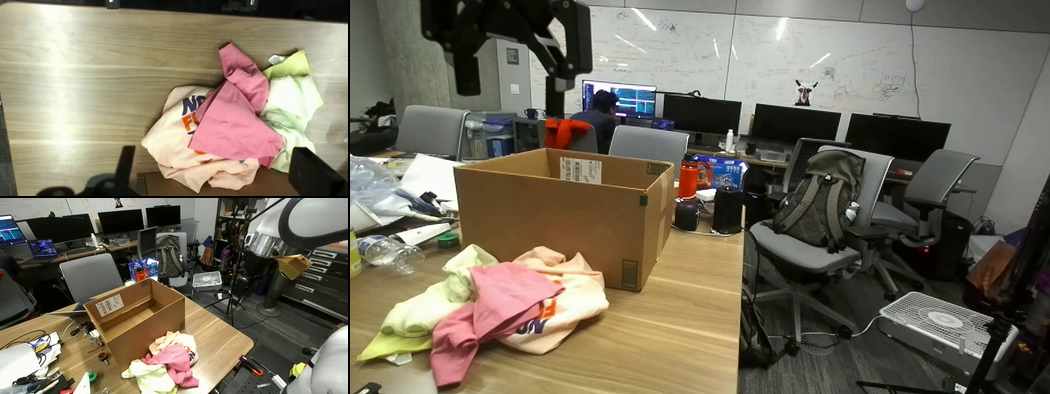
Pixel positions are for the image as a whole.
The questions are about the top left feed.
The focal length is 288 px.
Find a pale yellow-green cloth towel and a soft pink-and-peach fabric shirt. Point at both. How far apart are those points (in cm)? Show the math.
Pale yellow-green cloth towel: pixel (288, 103), depth ≈ 59.8 cm
Soft pink-and-peach fabric shirt: pixel (221, 131), depth ≈ 58.3 cm
Difference across the image ≈ 15.3 cm
Depth difference = 59.8 - 58.3 = 1.5 cm
Total distance = sqrt(difference across the image^2 + depth difference^2) = sqrt(15.3^2 + 1.5^2) = 15.4 cm
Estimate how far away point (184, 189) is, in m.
0.642
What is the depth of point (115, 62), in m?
0.569
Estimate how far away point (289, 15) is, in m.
1.279
